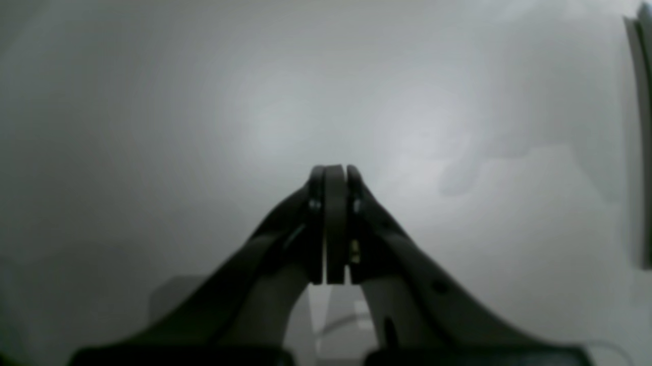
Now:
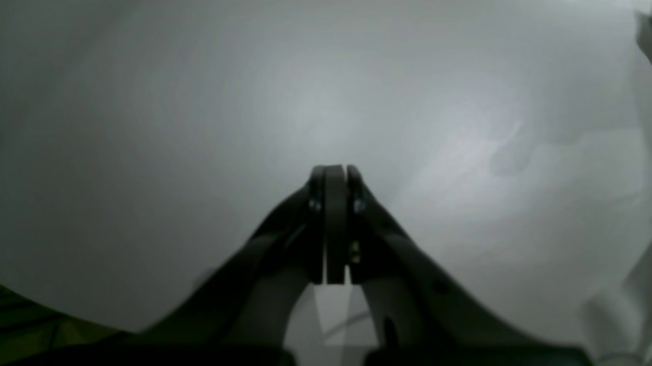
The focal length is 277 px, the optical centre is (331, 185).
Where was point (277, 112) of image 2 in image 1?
[192, 122]
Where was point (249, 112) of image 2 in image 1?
[161, 123]
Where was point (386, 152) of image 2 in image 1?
[314, 163]
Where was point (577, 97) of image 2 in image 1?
[496, 101]
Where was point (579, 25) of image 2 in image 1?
[495, 30]
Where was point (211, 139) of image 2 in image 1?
[116, 155]
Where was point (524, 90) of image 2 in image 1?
[447, 95]
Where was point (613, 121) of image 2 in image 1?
[530, 124]
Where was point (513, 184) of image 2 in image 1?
[441, 191]
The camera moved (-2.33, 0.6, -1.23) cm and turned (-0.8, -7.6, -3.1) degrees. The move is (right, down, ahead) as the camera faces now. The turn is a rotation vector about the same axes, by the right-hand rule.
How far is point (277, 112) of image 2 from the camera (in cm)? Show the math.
In image 1: (192, 122)
Lens distortion: small
Corrected for the turn = (192, 122) rotated by (0.8, 7.6, 3.1) degrees = (238, 115)
Parallax in x = 238 - 277 = -39 px
Pixels from centre = 238 - 331 = -93 px
Depth = (focal length * move right - pixels from centre * move ahead) / parallax = (277 * (-2.33) - (-93) * (-1.23)) / (-39) = (-645.41 - 114.39) / (-39) = -759.8 / (-39) = 19.5 cm
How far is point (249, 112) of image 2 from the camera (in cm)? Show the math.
In image 1: (161, 123)
Lens distortion: small
Corrected for the turn = (161, 123) rotated by (0.8, 7.6, 3.1) degrees = (211, 116)
Parallax in x = 211 - 249 = -38 px
Pixels from centre = 211 - 331 = -120 px
Depth = (focal length * move right - pixels from centre * move ahead) / parallax = (277 * (-2.33) - (-120) * (-1.23)) / (-38) = (-645.41 - 147.6) / (-38) = -793.01 / (-38) = 20.9 cm
